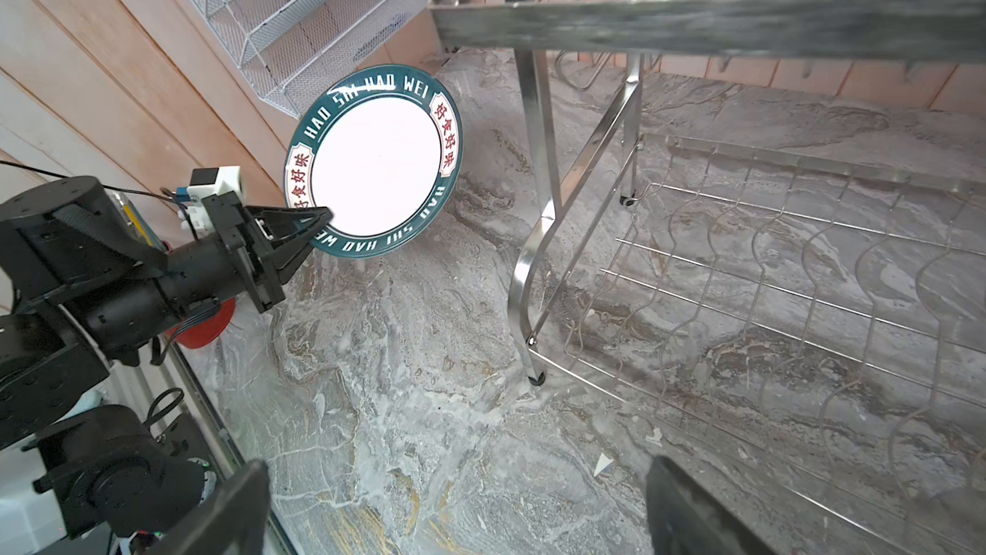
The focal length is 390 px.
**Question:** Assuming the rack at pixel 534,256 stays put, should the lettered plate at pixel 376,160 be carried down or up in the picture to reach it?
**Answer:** down

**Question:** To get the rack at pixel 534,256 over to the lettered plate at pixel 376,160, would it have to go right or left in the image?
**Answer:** left

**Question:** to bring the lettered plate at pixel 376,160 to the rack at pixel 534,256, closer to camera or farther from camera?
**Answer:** closer

